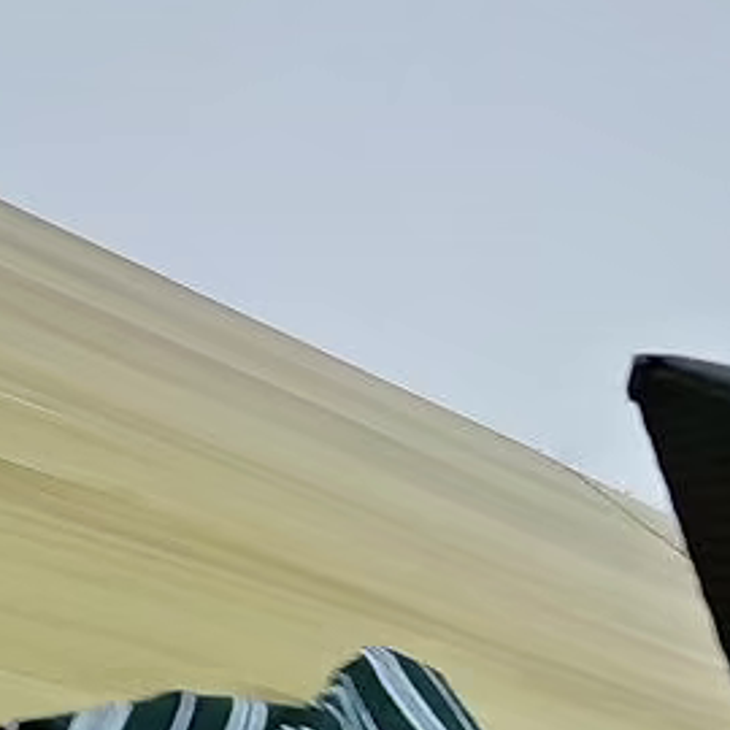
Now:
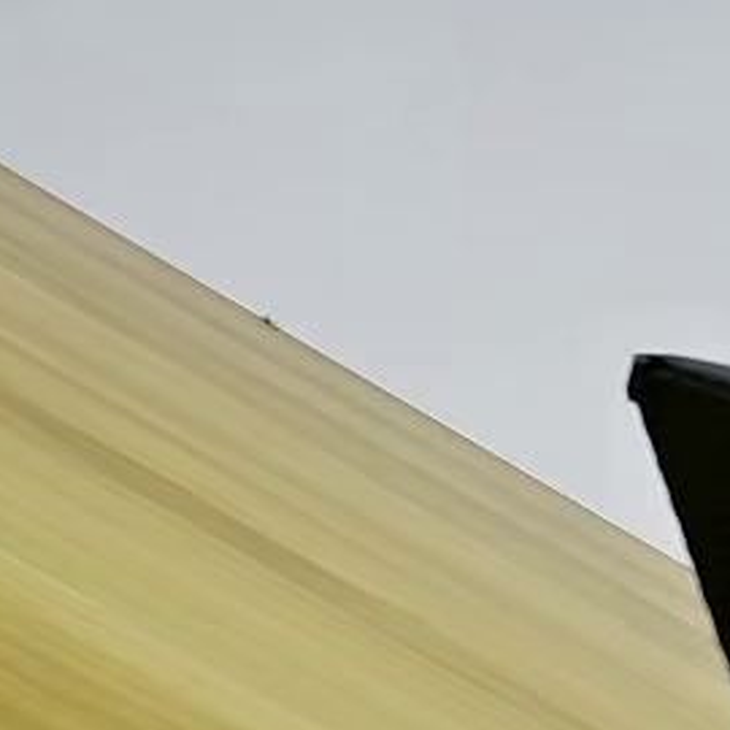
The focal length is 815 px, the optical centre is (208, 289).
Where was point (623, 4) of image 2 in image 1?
out of view
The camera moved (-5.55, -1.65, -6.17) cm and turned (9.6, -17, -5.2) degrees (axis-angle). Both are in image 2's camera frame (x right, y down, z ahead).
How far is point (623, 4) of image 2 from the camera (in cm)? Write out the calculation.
Same point in image 1: out of view, so can't triangulate
Depth ≈ 67.0 cm
